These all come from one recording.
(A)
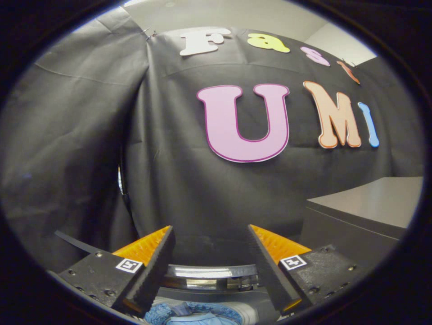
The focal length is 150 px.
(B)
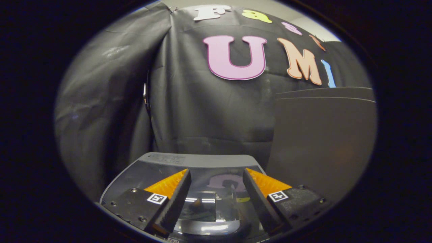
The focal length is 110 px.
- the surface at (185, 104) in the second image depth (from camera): 30.2 cm
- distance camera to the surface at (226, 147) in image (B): 32.0 cm
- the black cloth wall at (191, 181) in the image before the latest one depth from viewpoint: 29.1 cm
